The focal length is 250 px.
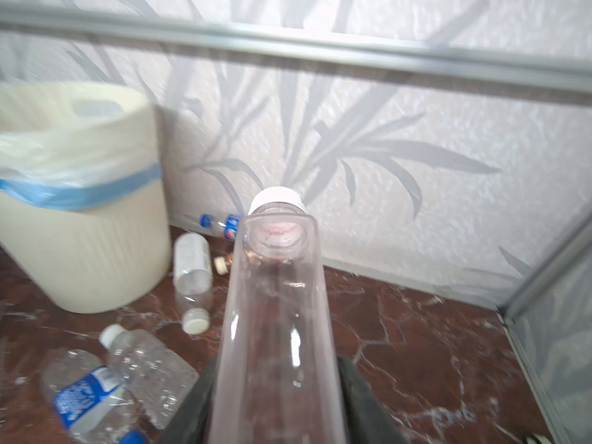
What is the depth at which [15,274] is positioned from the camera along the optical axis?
1.470ft

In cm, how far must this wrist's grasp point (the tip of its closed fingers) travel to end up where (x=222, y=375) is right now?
2.2

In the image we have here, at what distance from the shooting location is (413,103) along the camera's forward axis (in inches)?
16.26

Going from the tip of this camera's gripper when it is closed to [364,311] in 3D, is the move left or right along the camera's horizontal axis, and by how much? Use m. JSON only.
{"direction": "right", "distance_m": 0.137}

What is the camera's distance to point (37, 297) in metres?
0.420

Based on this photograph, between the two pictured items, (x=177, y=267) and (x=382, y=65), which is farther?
(x=177, y=267)

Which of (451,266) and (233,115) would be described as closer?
(233,115)

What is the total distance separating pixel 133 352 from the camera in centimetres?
32.3

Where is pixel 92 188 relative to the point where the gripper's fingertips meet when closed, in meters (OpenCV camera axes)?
(-0.238, -0.089, 0.191)

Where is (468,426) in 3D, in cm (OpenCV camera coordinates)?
(24.0, 26.7, 36.7)

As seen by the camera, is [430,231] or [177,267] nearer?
[177,267]

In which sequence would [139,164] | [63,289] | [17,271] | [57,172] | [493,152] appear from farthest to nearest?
[17,271], [493,152], [63,289], [139,164], [57,172]

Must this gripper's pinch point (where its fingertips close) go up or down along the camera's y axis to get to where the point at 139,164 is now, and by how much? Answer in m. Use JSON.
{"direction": "up", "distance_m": 0.127}

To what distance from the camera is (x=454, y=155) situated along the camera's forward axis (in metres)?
0.441

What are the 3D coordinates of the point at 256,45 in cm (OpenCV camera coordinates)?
(-6.2, -25.4, 38.1)

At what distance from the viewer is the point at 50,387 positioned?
0.282 meters

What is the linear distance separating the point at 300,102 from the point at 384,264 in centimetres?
37.9

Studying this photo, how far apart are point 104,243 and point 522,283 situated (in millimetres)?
753

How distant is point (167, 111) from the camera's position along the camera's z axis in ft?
1.647

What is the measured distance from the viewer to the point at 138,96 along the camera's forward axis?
406 millimetres

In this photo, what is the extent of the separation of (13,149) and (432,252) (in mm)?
665

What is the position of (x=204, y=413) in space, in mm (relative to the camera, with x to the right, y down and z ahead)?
(-25, 48, 66)

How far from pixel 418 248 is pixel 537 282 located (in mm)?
204

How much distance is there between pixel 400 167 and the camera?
471 mm

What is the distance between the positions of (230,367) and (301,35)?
419 millimetres

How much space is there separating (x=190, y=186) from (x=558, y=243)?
73.4cm

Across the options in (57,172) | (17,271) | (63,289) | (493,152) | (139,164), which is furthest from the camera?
(17,271)
